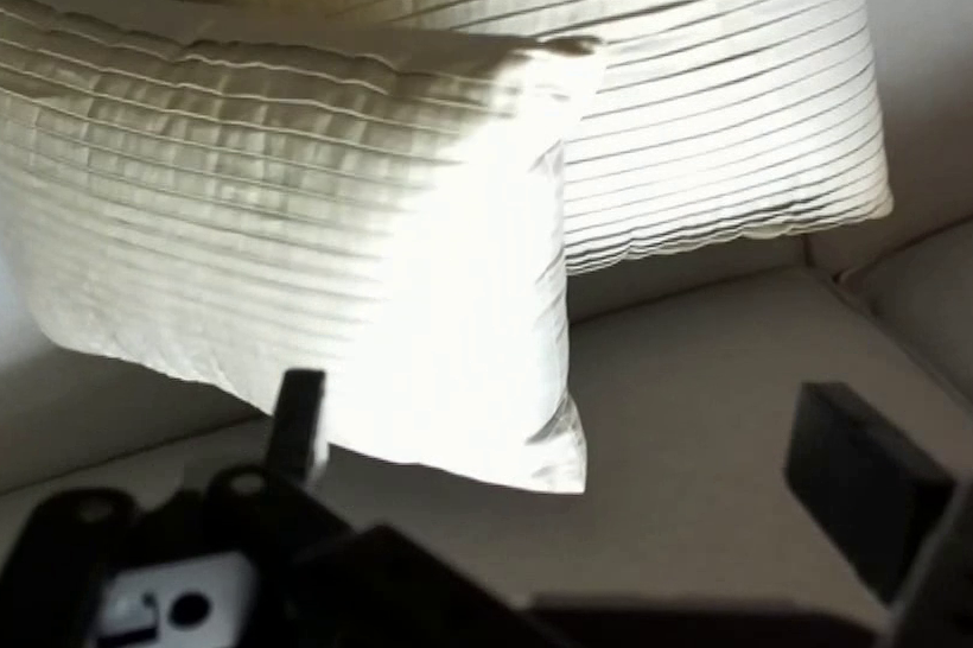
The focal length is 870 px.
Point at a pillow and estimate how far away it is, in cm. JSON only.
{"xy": [275, 184], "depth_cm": 41.1}
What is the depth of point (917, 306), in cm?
69.5
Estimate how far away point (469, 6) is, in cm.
50.8
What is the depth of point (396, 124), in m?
0.375
